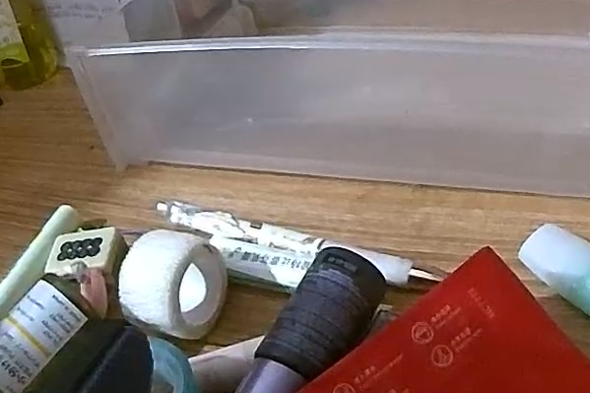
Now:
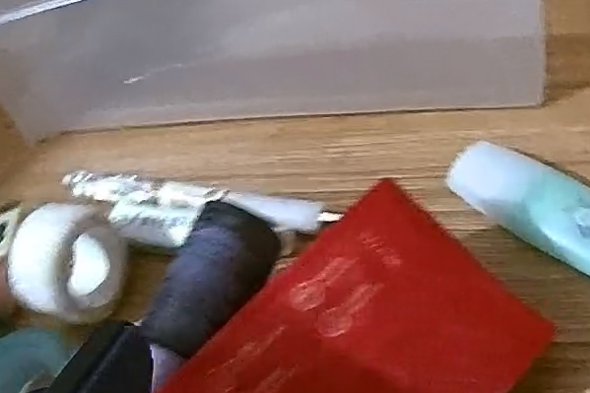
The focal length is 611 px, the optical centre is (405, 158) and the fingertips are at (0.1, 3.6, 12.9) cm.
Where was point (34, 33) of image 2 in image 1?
[140, 70]
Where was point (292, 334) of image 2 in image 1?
[406, 364]
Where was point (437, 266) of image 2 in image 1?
[523, 322]
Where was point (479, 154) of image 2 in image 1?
[546, 234]
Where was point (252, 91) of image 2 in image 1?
[336, 153]
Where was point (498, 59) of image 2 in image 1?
[564, 155]
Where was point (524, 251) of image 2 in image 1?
[578, 317]
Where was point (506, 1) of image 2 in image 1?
[578, 105]
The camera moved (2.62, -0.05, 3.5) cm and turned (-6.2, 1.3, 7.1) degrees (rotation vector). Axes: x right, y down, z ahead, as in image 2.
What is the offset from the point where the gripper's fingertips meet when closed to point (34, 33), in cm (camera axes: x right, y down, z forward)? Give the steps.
Match in image 1: (140, 70)
Lens distortion: too large to triangulate
Depth ≈ 21.8 cm
Right of the camera ≈ -15.5 cm
Down from the camera ≈ -5.2 cm
Offset = (right, down, depth) - fingertips = (-15.5, -5.2, 21.8) - (0.1, 3.6, 12.9) = (-15.6, -8.8, 8.9) cm
Between the fingers? no
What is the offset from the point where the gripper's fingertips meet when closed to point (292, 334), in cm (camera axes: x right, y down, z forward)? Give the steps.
Match in image 1: (406, 364)
Lens distortion: small
Without the rotation = (406, 364) rotated by (6.2, -1.3, -7.1) degrees = (413, 292)
Disparity in x = 413 - 292 = 121 px
Pixels from centre = 413 - 405 = 8 px
Depth = (focal length * move right - pixels from centre * move ahead) / disparity = (611 * 2.62 - 8 * 3.5) / 121 = (1600.82 - 28) / 121 = 1572.82 / 121 = 13.0 cm
Right of the camera ≈ -2.5 cm
Down from the camera ≈ 3.9 cm
Offset = (right, down, depth) - fingertips = (-2.5, 3.9, 13.0) - (0.1, 3.6, 12.9) = (-2.6, 0.3, 0.1) cm
Between the fingers? maybe
